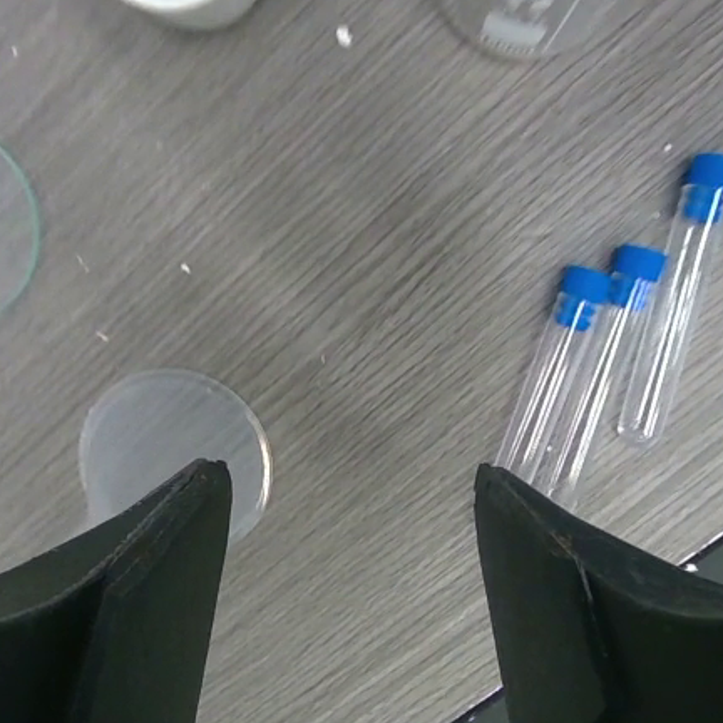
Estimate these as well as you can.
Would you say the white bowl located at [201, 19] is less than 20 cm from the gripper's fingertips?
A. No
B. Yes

B.

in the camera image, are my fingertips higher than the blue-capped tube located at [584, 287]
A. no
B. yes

A.

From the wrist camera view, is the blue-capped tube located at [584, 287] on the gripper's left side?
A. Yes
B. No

B.

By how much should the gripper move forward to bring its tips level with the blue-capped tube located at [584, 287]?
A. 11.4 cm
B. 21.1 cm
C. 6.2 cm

C.

